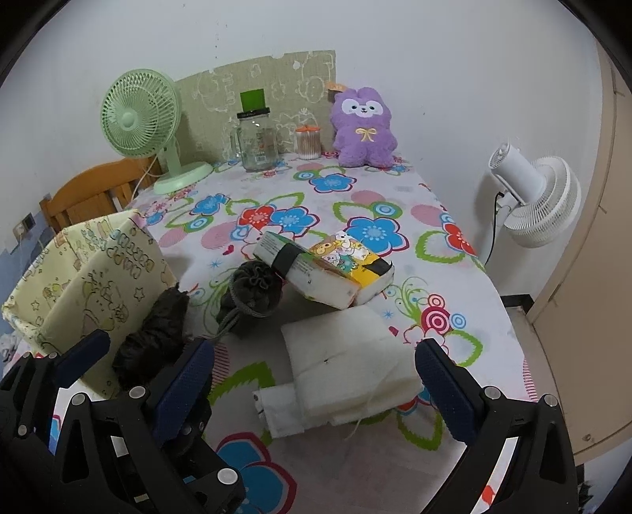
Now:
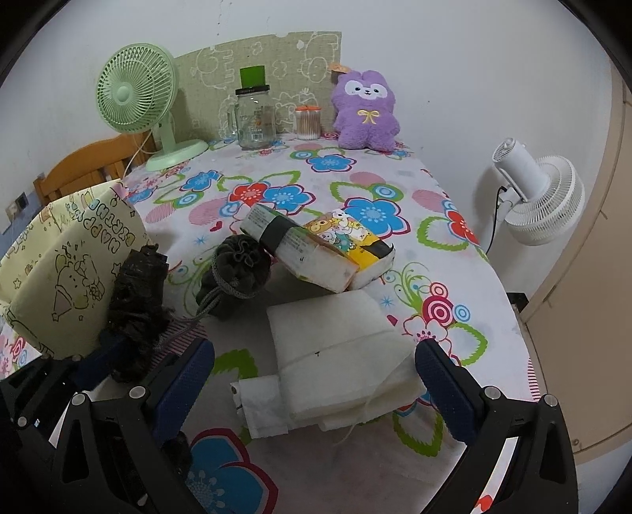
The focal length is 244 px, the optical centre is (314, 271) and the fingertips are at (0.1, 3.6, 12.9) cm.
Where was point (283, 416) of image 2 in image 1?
[299, 417]
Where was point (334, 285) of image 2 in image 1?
[339, 303]
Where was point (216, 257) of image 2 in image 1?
[233, 282]
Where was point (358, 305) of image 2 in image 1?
[361, 319]
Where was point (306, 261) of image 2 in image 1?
[313, 284]
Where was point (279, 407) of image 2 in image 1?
[295, 409]
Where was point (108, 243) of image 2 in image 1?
[130, 270]
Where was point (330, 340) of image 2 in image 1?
[337, 349]
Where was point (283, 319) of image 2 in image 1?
[296, 334]
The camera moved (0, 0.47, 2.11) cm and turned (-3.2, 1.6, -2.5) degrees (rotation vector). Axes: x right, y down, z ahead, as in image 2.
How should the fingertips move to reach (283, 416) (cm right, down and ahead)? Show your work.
In image 1: (299, 417)
Lens distortion: too large to triangulate
Depth ≈ 11.0 cm
Right of the camera ≈ -1.6 cm
Down from the camera ≈ 7.5 cm
Offset = (right, down, depth) - fingertips = (-1.6, 7.5, 11.0) - (0.1, 3.6, 12.9) = (-1.7, 3.9, -1.9) cm
Between the fingers? no
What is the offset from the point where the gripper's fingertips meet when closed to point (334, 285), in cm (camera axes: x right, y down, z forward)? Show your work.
In image 1: (339, 303)
Lens distortion: small
Without the rotation = (339, 303) rotated by (3.2, -1.6, 2.5) degrees = (331, 290)
Shift in y = 290 - 285 = 5 px, too small to triangulate
Depth ≈ 15.2 cm
Right of the camera = (x - centre x) * depth / focal length = (334 - 314) * 15.2 / 244 = 1.2 cm
Down from the camera = (y - centre y) * depth / focal length = (285 - 271) * 15.2 / 244 = 0.9 cm
Offset = (right, down, depth) - fingertips = (1.2, 0.9, 15.2) - (0.1, 3.6, 12.9) = (1.1, -2.7, 2.3) cm
Between the fingers? no
